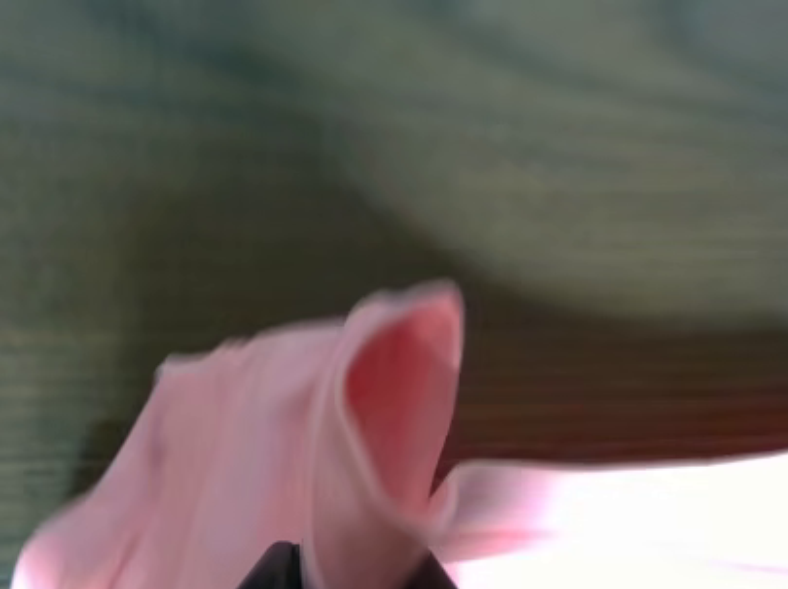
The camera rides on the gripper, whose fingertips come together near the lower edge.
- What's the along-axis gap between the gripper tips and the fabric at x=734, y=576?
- 0.082 metres
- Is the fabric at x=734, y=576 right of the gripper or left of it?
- right
